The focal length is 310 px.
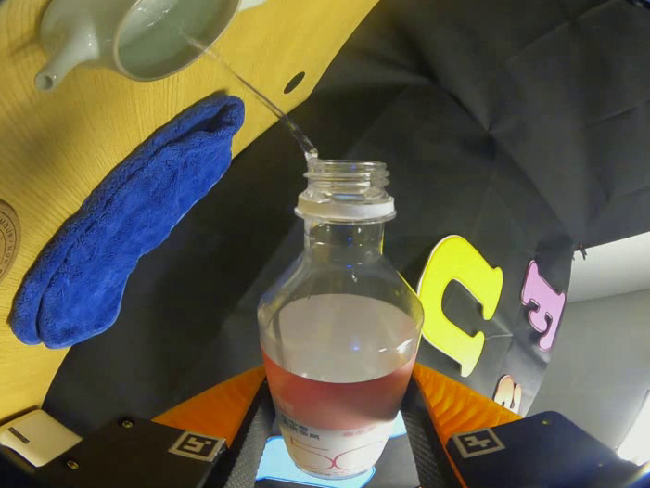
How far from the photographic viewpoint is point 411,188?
611 mm

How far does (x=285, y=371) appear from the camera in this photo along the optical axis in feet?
0.280

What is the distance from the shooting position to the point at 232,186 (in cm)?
52.1

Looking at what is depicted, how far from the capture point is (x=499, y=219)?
2.470 ft

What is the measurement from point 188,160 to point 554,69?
0.937m

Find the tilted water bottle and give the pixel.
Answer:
[343, 339]

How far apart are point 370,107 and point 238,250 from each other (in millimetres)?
433

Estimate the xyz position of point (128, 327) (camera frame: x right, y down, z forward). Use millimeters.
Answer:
(-311, 153, 376)

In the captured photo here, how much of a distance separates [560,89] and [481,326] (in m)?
0.791

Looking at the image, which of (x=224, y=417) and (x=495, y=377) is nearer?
(x=224, y=417)

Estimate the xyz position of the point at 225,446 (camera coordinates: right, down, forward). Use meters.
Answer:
(-0.030, 0.068, 0.064)

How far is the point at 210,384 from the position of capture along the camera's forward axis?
1.317 feet

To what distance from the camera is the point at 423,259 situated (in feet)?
2.008

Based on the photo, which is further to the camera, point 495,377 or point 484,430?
point 495,377

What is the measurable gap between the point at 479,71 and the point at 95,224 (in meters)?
0.780

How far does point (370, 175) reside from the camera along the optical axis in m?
0.082

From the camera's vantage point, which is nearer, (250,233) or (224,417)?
(224,417)

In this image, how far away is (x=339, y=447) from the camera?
0.091 m
